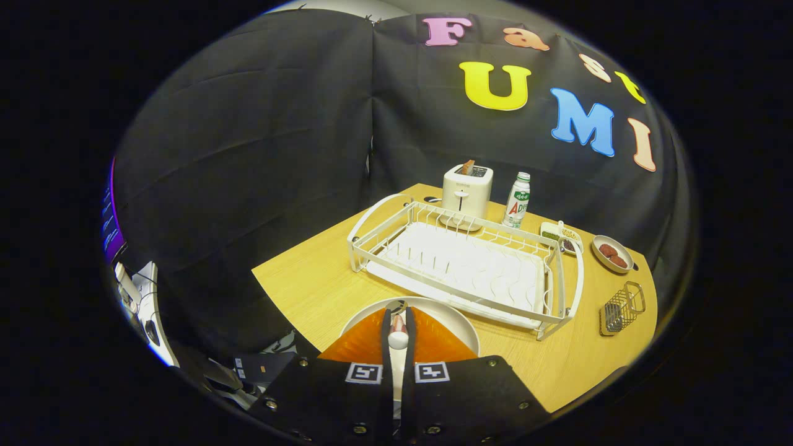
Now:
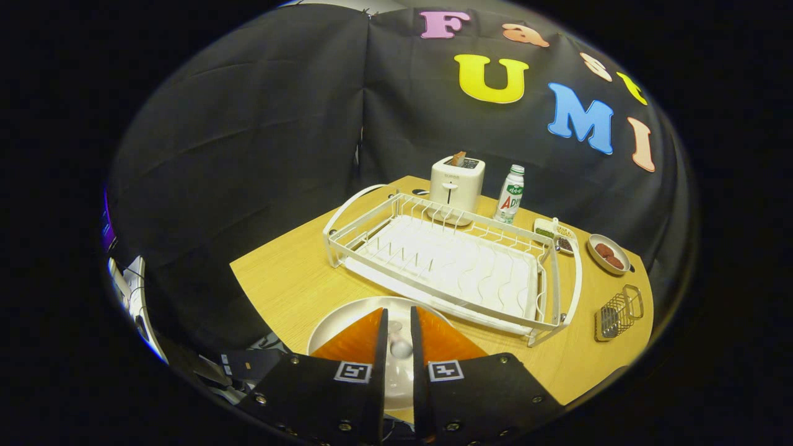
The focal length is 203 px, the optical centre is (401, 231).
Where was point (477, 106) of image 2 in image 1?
[483, 113]
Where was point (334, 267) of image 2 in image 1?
[355, 271]
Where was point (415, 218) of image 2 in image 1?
[429, 225]
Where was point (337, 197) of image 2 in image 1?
[351, 205]
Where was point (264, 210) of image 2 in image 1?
[280, 218]
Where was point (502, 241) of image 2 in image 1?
[510, 244]
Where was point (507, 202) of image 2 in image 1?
[515, 207]
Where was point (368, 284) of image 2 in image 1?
[389, 286]
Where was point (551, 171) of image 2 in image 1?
[555, 175]
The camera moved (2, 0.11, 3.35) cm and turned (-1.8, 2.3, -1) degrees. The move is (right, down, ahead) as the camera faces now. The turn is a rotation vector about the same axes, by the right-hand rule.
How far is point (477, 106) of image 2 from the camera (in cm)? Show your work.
Same point in image 1: (483, 113)
Lens distortion: too large to triangulate
Depth by eye ≈ 66.0 cm
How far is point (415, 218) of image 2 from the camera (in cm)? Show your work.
Same point in image 1: (429, 225)
Lens distortion: small
Without the rotation = (429, 225) rotated by (1.8, -2.3, 1) degrees = (421, 219)
Parallax in x = 421 - 415 = 6 px, too small to triangulate
Depth by eye ≈ 53.8 cm
